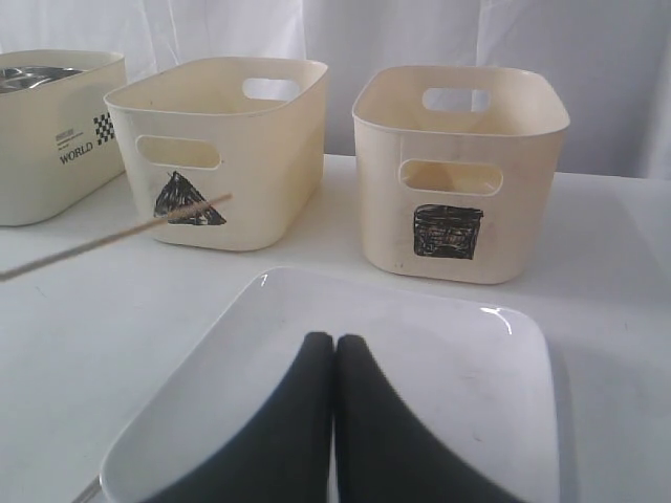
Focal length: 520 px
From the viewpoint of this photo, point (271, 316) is 41.7 cm away.
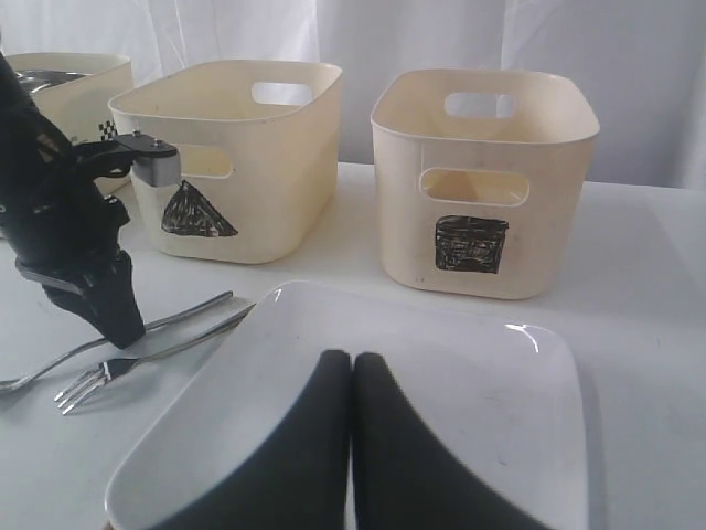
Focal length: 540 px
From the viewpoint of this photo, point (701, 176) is 63.6 cm away.
